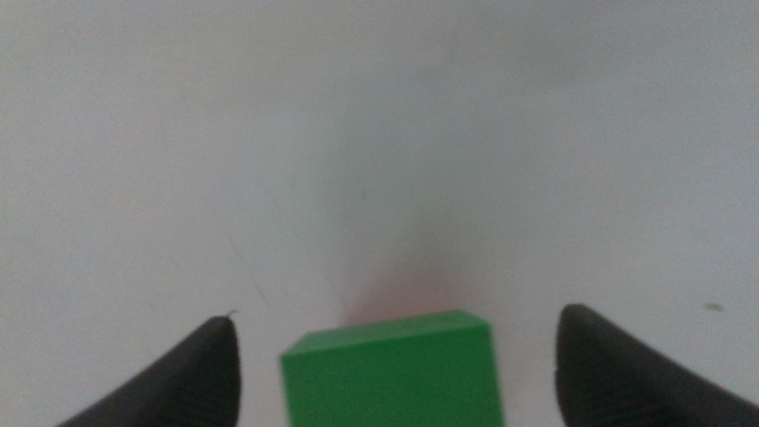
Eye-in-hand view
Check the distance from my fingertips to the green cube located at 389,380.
0.3in
